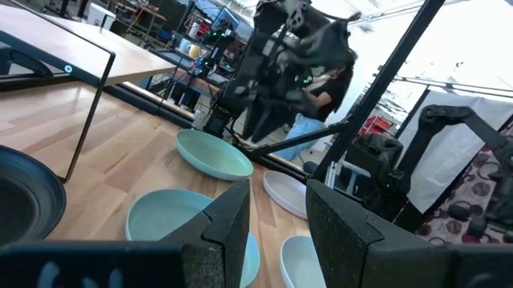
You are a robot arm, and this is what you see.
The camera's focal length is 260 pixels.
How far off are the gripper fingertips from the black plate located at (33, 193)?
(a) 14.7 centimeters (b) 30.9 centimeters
b
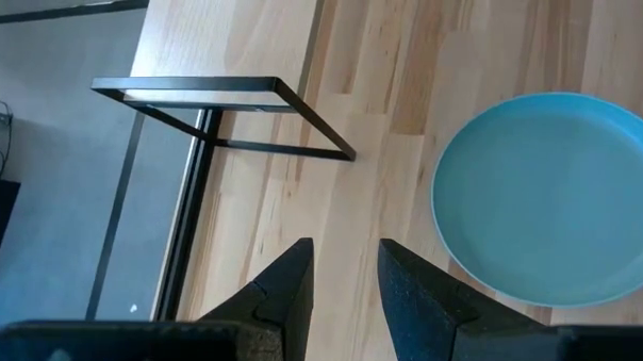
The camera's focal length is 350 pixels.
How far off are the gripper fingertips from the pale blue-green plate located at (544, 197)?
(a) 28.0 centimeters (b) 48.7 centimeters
a
